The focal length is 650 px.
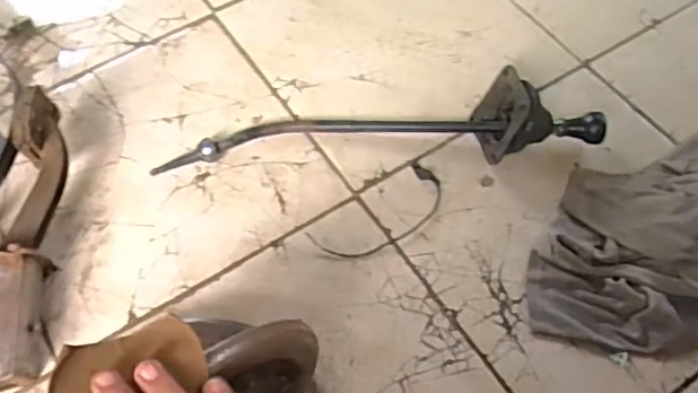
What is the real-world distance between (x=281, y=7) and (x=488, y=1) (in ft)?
1.006

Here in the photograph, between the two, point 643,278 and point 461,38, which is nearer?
point 643,278

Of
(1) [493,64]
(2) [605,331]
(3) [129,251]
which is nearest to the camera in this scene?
(2) [605,331]

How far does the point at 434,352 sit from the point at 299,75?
16.73 inches

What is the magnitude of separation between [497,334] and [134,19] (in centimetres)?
68.3

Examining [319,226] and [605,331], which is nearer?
[605,331]

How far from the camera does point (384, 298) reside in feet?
2.512

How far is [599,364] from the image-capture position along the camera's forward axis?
72.0 cm

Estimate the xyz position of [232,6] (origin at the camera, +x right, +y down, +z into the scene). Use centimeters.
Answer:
(-17.6, -28.6, 98.2)

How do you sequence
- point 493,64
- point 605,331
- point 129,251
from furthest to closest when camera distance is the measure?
point 493,64, point 129,251, point 605,331

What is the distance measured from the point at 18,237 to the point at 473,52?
630 millimetres

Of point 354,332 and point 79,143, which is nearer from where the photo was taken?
point 354,332

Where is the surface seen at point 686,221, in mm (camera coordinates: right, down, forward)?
(377, 28, 730)

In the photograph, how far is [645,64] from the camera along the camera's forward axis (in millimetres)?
905

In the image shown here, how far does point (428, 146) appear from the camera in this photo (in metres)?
0.858

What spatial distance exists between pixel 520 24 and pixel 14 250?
2.374 feet

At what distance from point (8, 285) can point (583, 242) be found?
0.648m

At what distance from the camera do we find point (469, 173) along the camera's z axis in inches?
33.00

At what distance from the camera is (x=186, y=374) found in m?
0.404

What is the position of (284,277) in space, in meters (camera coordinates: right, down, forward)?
(-0.077, 0.095, 0.771)

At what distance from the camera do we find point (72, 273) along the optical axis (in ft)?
2.582

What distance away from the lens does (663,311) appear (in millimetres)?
722

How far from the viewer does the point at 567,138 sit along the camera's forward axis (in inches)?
33.58
